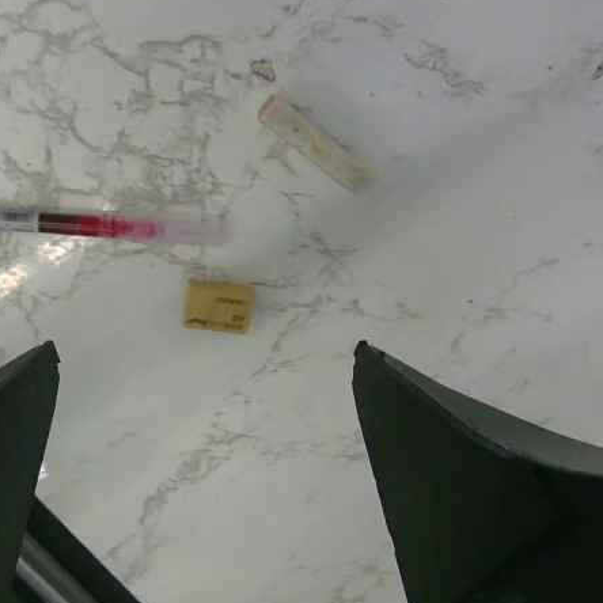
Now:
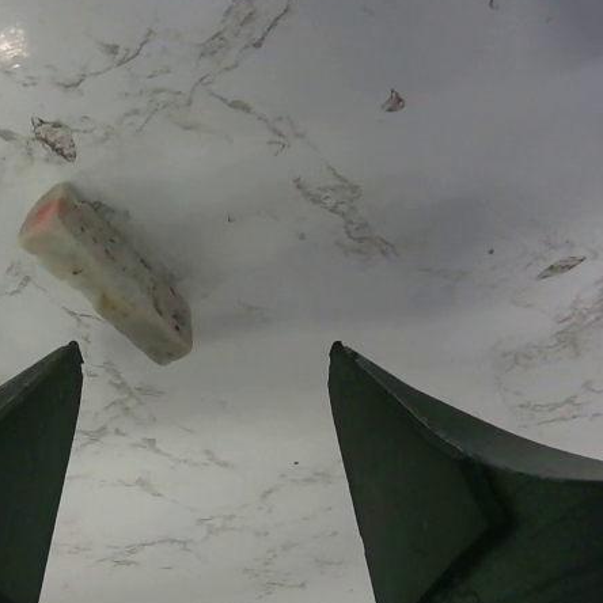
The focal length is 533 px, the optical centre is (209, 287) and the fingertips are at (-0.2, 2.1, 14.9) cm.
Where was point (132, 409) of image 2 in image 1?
[336, 273]
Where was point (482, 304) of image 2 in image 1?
[561, 112]
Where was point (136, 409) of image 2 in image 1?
[339, 272]
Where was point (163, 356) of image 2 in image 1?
[357, 184]
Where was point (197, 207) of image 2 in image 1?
[351, 91]
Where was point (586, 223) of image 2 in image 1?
out of view
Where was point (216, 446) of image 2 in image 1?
[406, 297]
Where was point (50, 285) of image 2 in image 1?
[270, 173]
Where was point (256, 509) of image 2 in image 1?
[452, 363]
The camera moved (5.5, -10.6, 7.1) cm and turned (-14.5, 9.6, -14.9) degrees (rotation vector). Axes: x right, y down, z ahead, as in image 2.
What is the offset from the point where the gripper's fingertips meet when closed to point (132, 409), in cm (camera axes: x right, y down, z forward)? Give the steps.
Same point in image 1: (336, 273)
Lens distortion: small
With the camera's turn undone = (336, 273) rotated by (14.5, -9.6, 14.9) degrees = (264, 160)
Shift in y = 160 - 409 = -249 px
Pixels from centre = 160 - 287 = -127 px
Depth = (focal length * move down - pixels from centre * move ahead) / shift = (533 * (-10.6) - (-127) * 7.1) / (-249) = (-5649.8 - (-901.7)) / (-249) = -4748.1 / (-249) = 19.1 cm
Right of the camera = (x - centre x) * depth / focal length = (132 - 209) * 19.1 / 533 = -2.8 cm
Down from the camera = (y - centre y) * depth / focal length = (409 - 287) * 19.1 / 533 = 4.4 cm
Offset = (right, down, depth) - fingertips = (-2.8, 4.4, 19.1) - (-0.2, 2.1, 14.9) = (-2.6, 2.3, 4.2) cm
Between the fingers? no
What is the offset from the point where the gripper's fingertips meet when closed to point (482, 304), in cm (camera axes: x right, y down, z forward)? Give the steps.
Same point in image 1: (561, 112)
Lens distortion: small
With the camera's turn undone = (561, 112) rotated by (14.5, -9.6, 14.9) degrees = (520, 65)
Shift in y = 65 - 304 = -239 px
Pixels from centre = 65 - 287 = -222 px
Depth = (focal length * move down - pixels from centre * move ahead) / shift = (533 * (-10.6) - (-222) * 7.1) / (-239) = (-5649.8 - (-1576.2)) / (-239) = -4073.6 / (-239) = 17.0 cm
Right of the camera = (x - centre x) * depth / focal length = (482 - 209) * 17.0 / 533 = 8.7 cm
Down from the camera = (y - centre y) * depth / focal length = (304 - 287) * 17.0 / 533 = 0.5 cm
Offset = (right, down, depth) - fingertips = (8.7, 0.5, 17.0) - (-0.2, 2.1, 14.9) = (8.9, -1.6, 2.1) cm
Between the fingers? no
